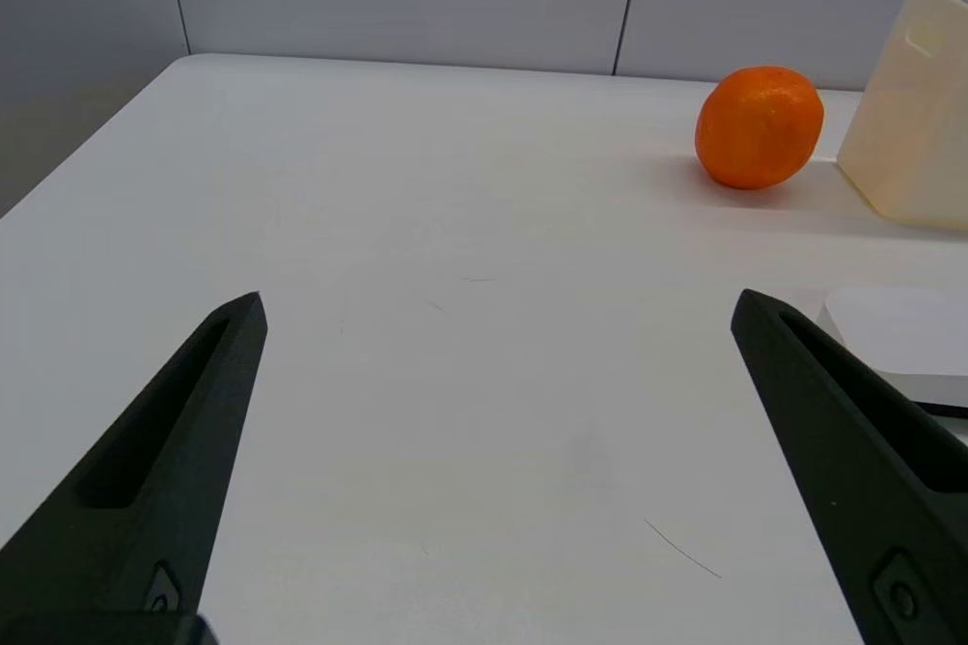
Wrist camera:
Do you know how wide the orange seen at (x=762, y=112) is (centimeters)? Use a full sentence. The estimated width of the orange seen at (x=762, y=112) is 7.4 centimeters.
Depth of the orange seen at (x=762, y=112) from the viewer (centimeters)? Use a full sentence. The estimated depth of the orange seen at (x=762, y=112) from the camera is 38.3 centimeters.
